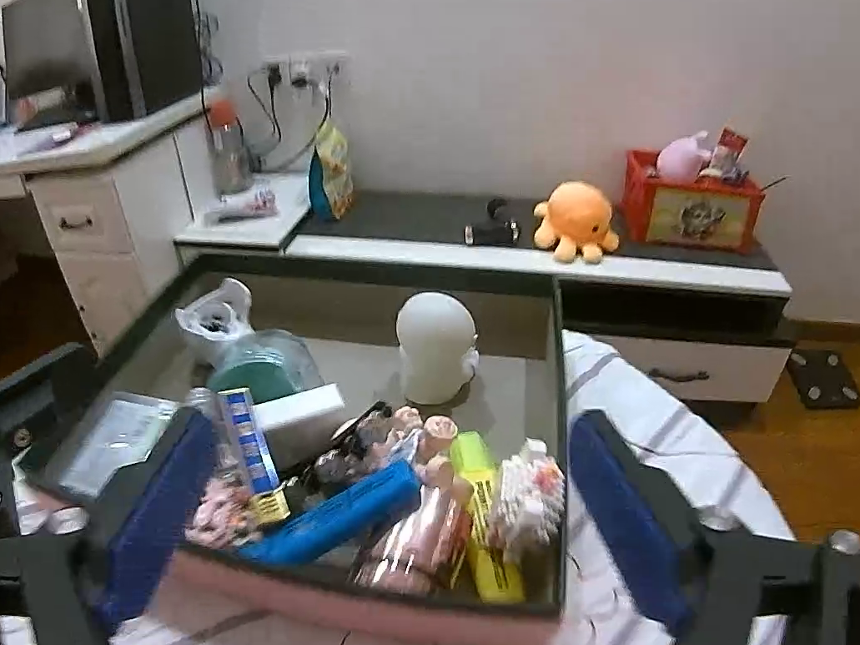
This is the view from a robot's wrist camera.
Operator: A bar sliding in from the right side of the image would reach which one last, the white figurine at pixel (438, 335) or the orange plush toy at pixel (576, 214)?
Robot: The white figurine
Operator: Suppose the white figurine at pixel (438, 335) is rotated so it points at the orange plush toy at pixel (576, 214). Does it then point right or left in the camera's view?
Robot: Right
Operator: In a depth visualization where nearer surfaces are drawn brighter, which would appear darker, the white figurine at pixel (438, 335) or the orange plush toy at pixel (576, 214)?
Robot: The orange plush toy
Operator: To make the white figurine at pixel (438, 335) as far from the camera as the orange plush toy at pixel (576, 214), which way would the white figurine at pixel (438, 335) need to move, toward the camera or away from the camera?
Robot: Away from the camera
